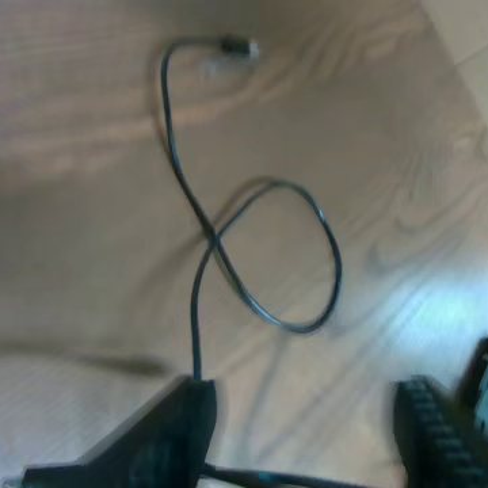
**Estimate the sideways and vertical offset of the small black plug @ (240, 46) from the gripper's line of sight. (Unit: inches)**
2.5 inches left / 2.3 inches up

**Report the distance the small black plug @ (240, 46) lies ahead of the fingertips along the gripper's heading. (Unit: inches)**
around 15.4 inches

